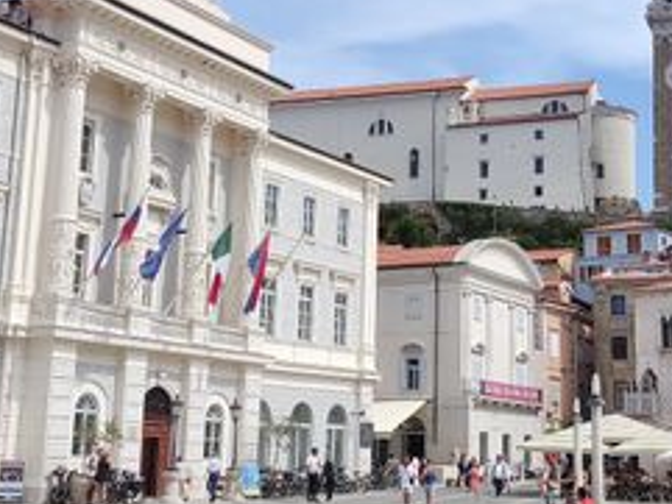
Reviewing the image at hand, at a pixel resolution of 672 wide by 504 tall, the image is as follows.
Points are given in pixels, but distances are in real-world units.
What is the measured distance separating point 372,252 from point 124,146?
17.1 meters

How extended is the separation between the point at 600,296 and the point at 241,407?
31.3m

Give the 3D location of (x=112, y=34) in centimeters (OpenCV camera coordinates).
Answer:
(-686, -671, 3655)

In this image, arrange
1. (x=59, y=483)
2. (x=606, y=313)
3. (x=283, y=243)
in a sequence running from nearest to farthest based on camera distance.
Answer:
(x=59, y=483) → (x=283, y=243) → (x=606, y=313)

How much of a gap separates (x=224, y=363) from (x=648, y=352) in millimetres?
28600

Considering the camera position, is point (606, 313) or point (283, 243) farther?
point (606, 313)

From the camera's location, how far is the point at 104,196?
37.3 meters

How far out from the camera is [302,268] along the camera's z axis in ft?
158

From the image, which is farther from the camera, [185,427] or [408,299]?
[408,299]

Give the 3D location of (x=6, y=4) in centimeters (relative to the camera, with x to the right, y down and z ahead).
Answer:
(-1004, -759, 3628)

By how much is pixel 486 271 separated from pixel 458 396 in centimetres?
685

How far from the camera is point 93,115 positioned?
37.1m

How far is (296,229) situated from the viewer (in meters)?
47.7

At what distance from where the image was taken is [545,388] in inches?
2640

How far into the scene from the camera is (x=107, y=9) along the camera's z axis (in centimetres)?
3558

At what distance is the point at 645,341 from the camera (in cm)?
6203

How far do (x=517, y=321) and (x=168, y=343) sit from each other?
2996 centimetres

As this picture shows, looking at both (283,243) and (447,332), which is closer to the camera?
(283,243)

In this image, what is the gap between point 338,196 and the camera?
5059 cm

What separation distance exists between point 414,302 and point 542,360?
11.3m

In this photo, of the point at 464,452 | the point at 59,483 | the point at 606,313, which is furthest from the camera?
the point at 606,313

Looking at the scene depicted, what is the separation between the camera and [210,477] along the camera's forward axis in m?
39.9

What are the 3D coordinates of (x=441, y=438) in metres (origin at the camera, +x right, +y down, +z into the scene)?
(5.13, 8.98, 57.79)
